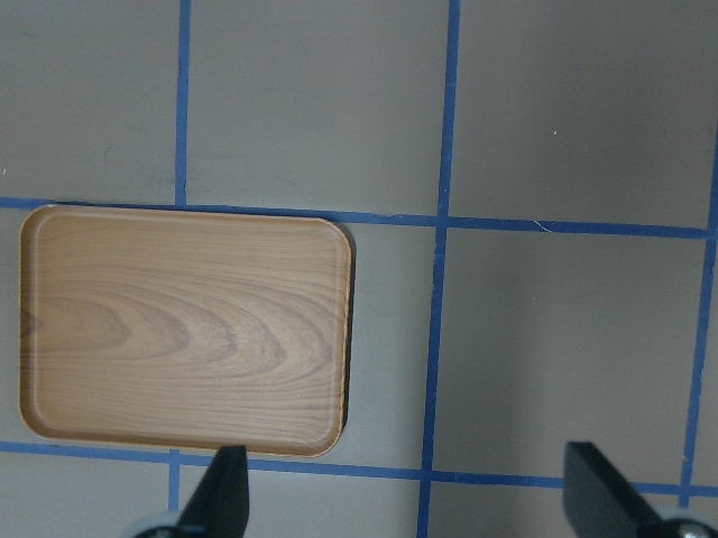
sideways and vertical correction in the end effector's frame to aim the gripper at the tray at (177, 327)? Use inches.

7.5 left and 1.4 down

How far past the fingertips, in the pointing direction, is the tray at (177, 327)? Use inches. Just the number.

13.1

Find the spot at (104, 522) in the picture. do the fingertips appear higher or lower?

higher

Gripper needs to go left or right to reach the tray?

left

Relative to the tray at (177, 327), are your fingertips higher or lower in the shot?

lower

